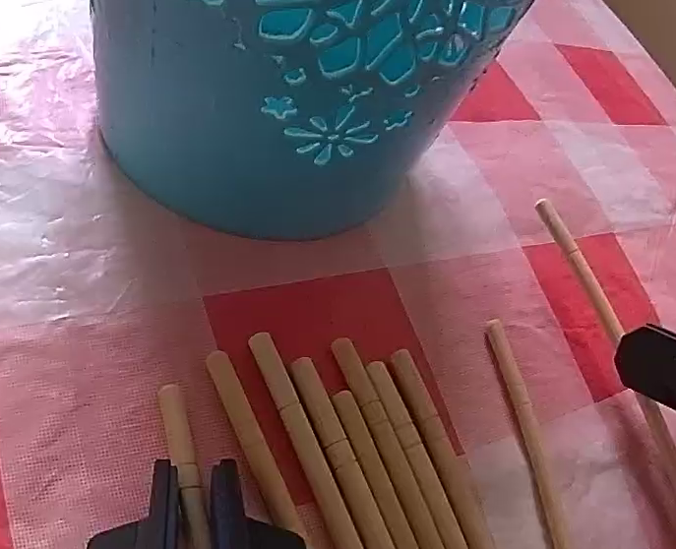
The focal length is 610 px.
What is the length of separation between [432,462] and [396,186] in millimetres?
78

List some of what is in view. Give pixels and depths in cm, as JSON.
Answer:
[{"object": "thin chopstick", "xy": [583, 267], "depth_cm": 20.1}]

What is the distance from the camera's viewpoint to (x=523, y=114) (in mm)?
246

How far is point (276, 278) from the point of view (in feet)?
0.529

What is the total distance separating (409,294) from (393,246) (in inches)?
0.64

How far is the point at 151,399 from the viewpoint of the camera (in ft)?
0.430

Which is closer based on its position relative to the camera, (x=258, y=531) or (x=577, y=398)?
(x=258, y=531)

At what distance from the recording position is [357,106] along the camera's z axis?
125mm

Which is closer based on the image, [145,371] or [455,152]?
[145,371]

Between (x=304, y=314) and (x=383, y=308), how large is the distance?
2.3 cm

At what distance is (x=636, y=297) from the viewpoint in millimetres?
211

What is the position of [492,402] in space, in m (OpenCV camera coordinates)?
(0.044, 0.034, 0.164)

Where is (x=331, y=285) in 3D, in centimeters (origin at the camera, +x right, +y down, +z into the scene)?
(-0.2, 0.3, 16.6)

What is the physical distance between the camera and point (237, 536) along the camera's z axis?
0.090 meters

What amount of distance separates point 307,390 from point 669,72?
880 mm

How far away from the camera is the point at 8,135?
6.18 inches

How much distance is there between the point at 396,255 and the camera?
0.180 m

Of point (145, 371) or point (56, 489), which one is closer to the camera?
point (56, 489)
